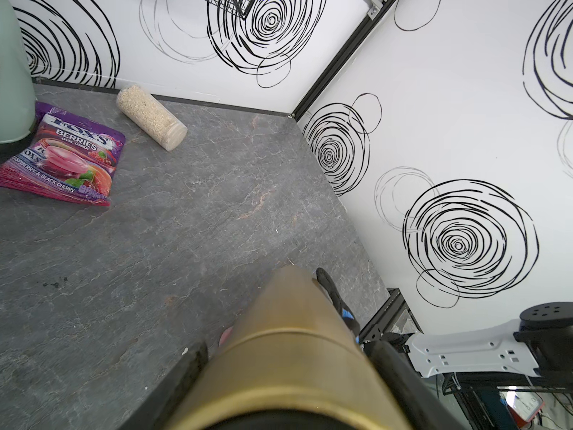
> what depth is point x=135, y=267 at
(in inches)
Approximately 15.8 in.
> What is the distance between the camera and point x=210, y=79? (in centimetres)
Somewhere near 66.0 cm.
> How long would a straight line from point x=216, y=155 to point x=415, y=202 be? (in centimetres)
I get 61.3 cm.
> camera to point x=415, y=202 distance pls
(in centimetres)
About 75.6 cm.
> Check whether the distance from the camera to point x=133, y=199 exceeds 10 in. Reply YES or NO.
YES
